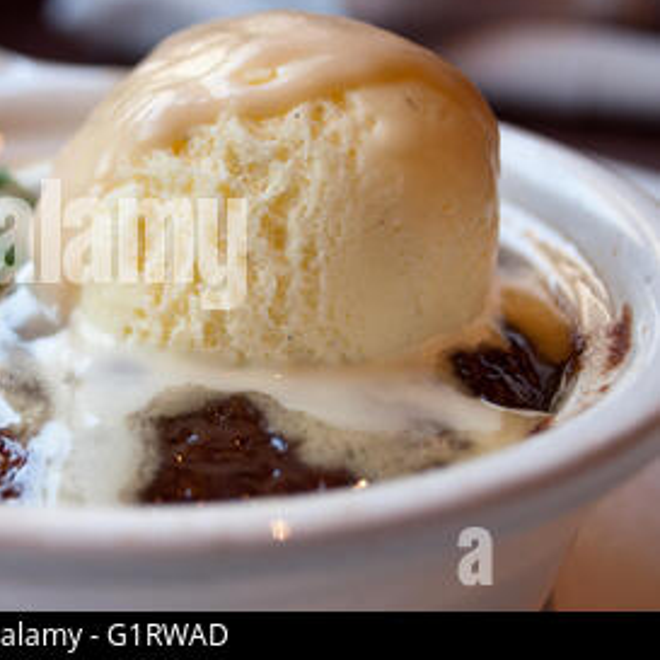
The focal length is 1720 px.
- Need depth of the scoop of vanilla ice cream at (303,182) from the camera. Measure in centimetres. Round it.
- 18 centimetres
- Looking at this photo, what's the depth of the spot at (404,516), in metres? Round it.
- 0.14 metres
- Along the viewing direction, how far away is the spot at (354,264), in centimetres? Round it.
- 18 centimetres
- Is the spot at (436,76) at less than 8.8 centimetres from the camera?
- no
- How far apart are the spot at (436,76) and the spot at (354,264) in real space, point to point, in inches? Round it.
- 1 inch
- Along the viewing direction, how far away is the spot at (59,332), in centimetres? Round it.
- 19 centimetres
